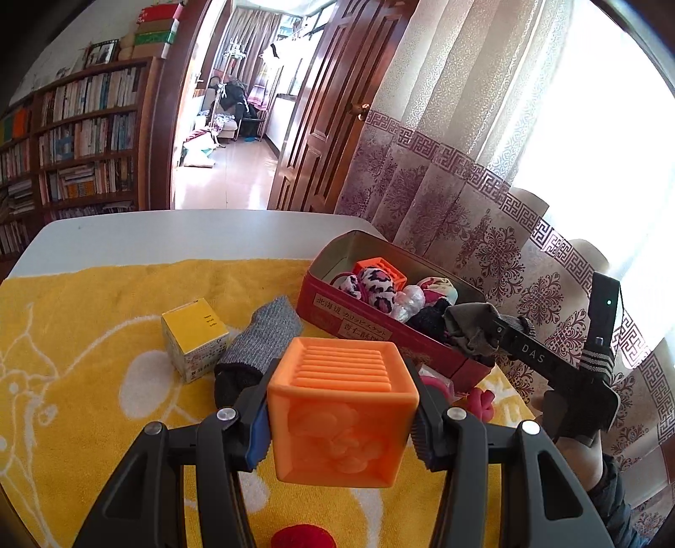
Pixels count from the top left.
> The point at column 491, row 421 to the orange cube at pixel column 341, row 413, how far, in mm?
approximately 274 millimetres
> How far are the point at column 414, row 377 and the red tin at pixel column 358, row 324 from each other, in mm?
approximately 181 millimetres
> Compute the depth of the red tin at pixel column 358, row 324 in camera coordinates. (in mm)
approximately 278 millimetres
> distance from camera to the orange cube at pixel column 341, row 413, in mm?
approximately 81 millimetres
> How far does the camera sit from the point at column 414, row 377, in mm?
approximately 98 millimetres
> Need depth of the point at column 288, row 137 from the camera. (in mm)
approximately 1369 millimetres
> Which is more close to camera, the point at column 491, row 421 or the point at column 232, row 396?
the point at column 232, row 396
> Could you estimate how far the point at column 413, row 358 is from the camera, in mm?
approximately 272 millimetres
